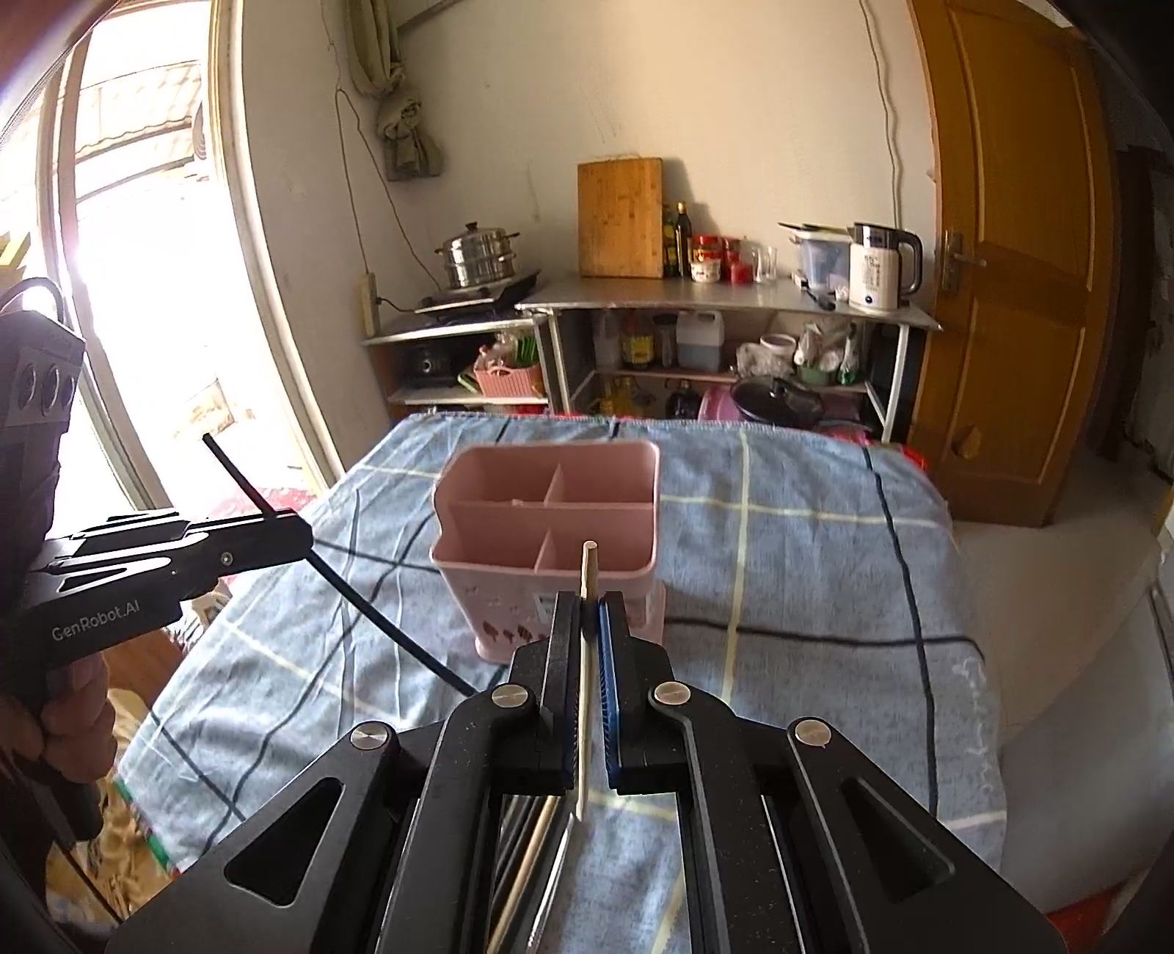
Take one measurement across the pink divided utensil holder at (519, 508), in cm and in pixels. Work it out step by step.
Actual size ≈ 15.2 cm
Edge pixels: (431, 556), (656, 547)
Apparent size = √((656 − 431)² + (556 − 547)²) = 225 px
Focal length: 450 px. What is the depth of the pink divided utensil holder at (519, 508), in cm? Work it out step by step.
Depth = focal length × actual size / apparent size = 450 × 15.2 / 225 = 30.4 cm
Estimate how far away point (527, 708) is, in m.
0.07
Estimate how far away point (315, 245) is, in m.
1.15
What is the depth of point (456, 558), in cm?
31.1
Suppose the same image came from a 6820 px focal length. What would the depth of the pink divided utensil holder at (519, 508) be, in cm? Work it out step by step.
Depth = focal length × actual size / apparent size = 6820 × 15.2 / 225 = 460.7 cm
